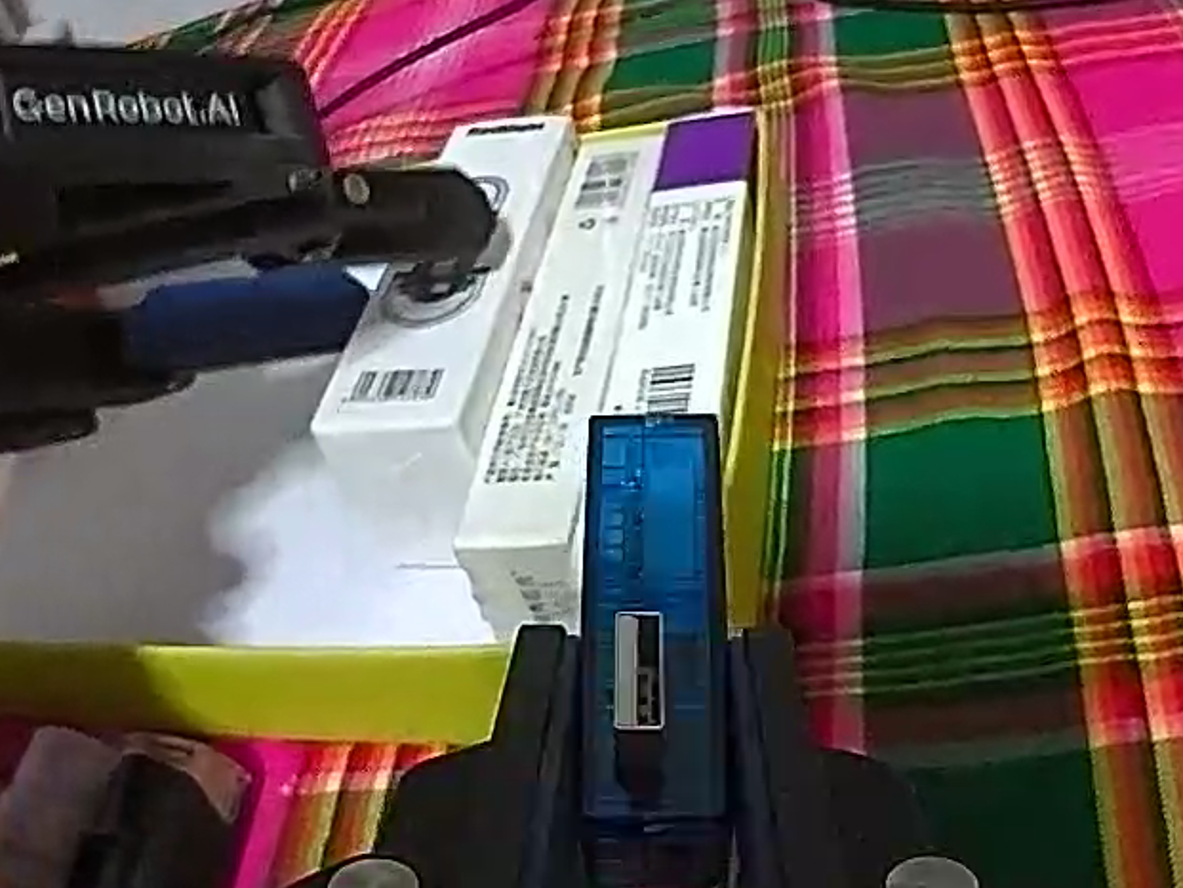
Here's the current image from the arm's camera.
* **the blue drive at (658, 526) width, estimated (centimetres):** 1.5
